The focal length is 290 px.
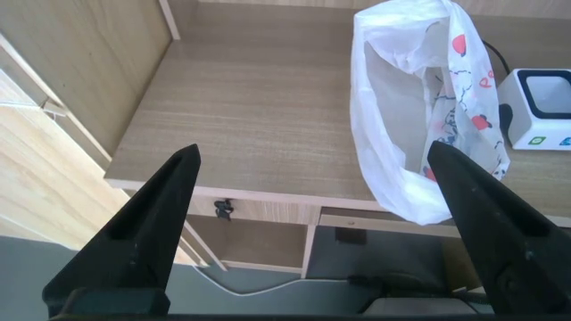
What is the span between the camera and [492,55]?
1.856 feet

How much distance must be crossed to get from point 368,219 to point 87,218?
61.9 centimetres

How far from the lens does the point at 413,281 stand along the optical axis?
989 millimetres

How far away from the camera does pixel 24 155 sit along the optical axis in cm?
44.3

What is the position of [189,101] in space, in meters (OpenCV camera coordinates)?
(-0.160, -0.109, 0.488)

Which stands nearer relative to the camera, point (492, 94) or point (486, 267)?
point (486, 267)

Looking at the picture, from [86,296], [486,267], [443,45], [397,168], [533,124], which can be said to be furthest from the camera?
[443,45]

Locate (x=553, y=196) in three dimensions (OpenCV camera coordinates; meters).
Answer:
(0.366, 0.040, 0.401)

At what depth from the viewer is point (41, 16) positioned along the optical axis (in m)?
0.318

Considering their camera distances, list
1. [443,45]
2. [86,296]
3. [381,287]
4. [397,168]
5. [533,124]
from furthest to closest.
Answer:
[381,287] > [443,45] > [533,124] > [397,168] > [86,296]

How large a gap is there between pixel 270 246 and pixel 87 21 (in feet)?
2.432

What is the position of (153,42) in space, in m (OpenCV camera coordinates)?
(-0.236, -0.224, 0.525)

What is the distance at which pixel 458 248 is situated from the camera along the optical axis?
3.109 feet

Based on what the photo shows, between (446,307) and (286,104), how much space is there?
0.888m

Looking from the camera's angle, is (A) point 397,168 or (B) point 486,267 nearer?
(B) point 486,267

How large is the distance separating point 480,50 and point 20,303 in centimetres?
145.0

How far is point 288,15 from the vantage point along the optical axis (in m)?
0.623

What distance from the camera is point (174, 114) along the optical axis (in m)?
0.472

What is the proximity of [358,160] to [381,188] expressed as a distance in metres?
0.086

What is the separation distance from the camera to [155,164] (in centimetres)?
42.3

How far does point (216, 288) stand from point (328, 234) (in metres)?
0.429

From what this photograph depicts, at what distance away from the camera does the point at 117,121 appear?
1.499ft

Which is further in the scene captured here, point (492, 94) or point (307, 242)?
point (307, 242)
